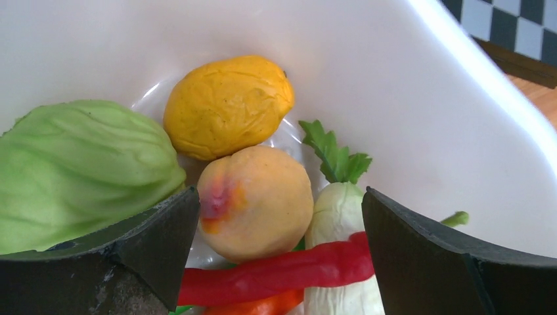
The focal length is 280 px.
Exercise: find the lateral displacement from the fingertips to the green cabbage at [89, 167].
7.8 cm to the left.
